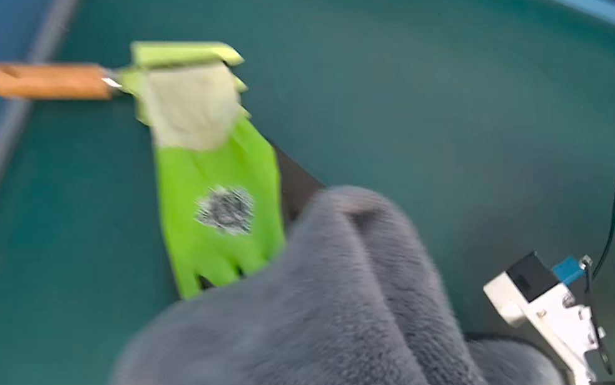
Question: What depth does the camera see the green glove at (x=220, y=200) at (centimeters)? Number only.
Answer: 32.8

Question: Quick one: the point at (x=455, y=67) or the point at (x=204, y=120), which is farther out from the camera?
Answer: point at (x=455, y=67)

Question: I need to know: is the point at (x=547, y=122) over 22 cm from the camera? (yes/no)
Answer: yes

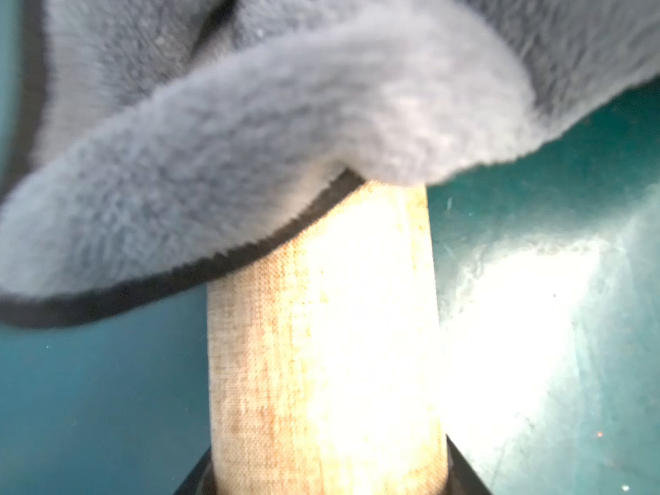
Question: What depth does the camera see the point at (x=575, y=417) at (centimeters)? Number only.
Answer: 9.8

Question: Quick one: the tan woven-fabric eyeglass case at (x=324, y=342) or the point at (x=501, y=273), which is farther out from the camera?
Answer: point at (x=501, y=273)

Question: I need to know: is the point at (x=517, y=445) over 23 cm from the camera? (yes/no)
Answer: no

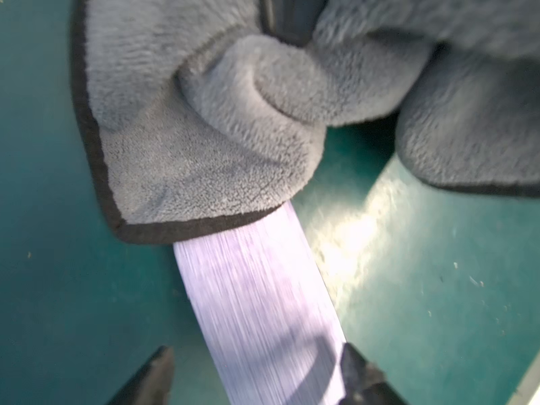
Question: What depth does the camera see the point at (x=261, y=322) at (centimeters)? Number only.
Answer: 9.9

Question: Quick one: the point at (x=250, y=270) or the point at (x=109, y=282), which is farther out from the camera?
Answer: point at (x=109, y=282)

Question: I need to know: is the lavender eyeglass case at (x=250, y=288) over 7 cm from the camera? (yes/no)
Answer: yes

